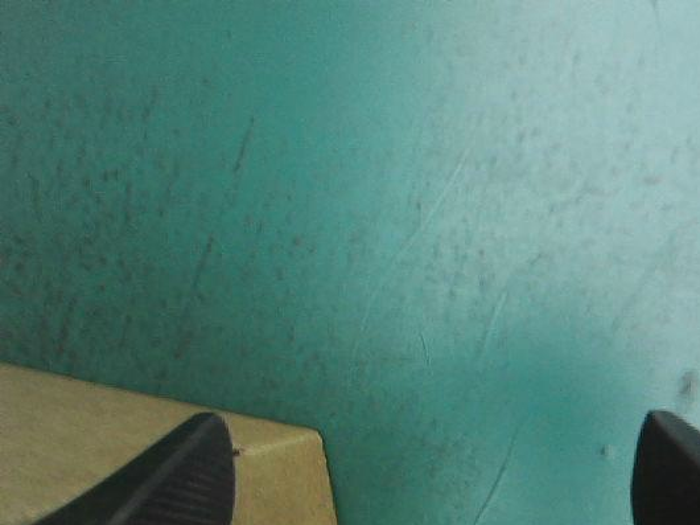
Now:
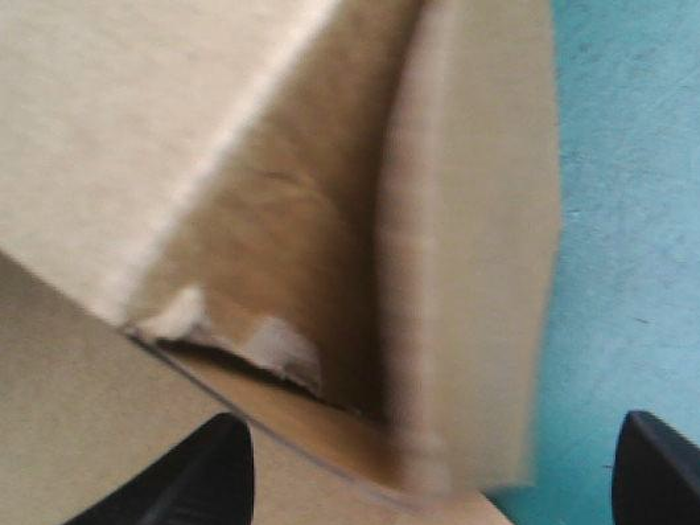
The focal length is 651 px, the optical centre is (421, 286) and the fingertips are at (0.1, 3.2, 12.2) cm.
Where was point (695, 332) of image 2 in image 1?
[467, 515]
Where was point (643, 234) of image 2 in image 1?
[400, 425]
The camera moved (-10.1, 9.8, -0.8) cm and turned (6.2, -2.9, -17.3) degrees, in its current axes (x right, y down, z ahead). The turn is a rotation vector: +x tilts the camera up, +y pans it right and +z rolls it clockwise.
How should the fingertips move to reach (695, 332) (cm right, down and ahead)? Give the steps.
In image 1: (467, 515)
Lens distortion: small
Corrected for the turn = (467, 515) rotated by (-6.2, 2.9, 17.3) degrees = (418, 606)
Parallax in x = 418 - 695 = -277 px
Pixels from centre = 418 - 421 = -3 px
Depth = (focal length * move right - pixels from centre * move ahead) / parallax = (651 * (-10.1) - (-3) * (-0.8)) / (-277) = (-6575.1 - 2.4) / (-277) = -6577.5 / (-277) = 23.7 cm
Right of the camera = (x - centre x) * depth / focal length = (695 - 421) * 23.7 / 651 = 10.0 cm
Down from the camera = (y - centre y) * depth / focal length = (332 - 286) * 23.7 / 651 = 1.7 cm
Offset = (right, down, depth) - fingertips = (10.0, 1.7, 23.7) - (0.1, 3.2, 12.2) = (9.9, -1.5, 11.5) cm
If I closed now, would that point be between the fingertips? no
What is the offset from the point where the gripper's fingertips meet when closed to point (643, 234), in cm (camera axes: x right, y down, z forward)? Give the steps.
In image 1: (400, 425)
Lens distortion: small
Corrected for the turn = (400, 425) rotated by (-6.2, 2.9, 17.3) degrees = (380, 491)
Parallax in x = 380 - 643 = -263 px
Pixels from centre = 380 - 421 = -41 px
Depth = (focal length * move right - pixels from centre * move ahead) / parallax = (651 * (-10.1) - (-41) * (-0.8)) / (-263) = (-6575.1 - 32.8) / (-263) = -6607.9 / (-263) = 25.1 cm
Right of the camera = (x - centre x) * depth / focal length = (643 - 421) * 25.1 / 651 = 8.6 cm
Down from the camera = (y - centre y) * depth / focal length = (234 - 286) * 25.1 / 651 = -2.0 cm
Offset = (right, down, depth) - fingertips = (8.6, -2.0, 25.1) - (0.1, 3.2, 12.2) = (8.5, -5.2, 12.9) cm
If I closed now, would that point be between the fingertips? no
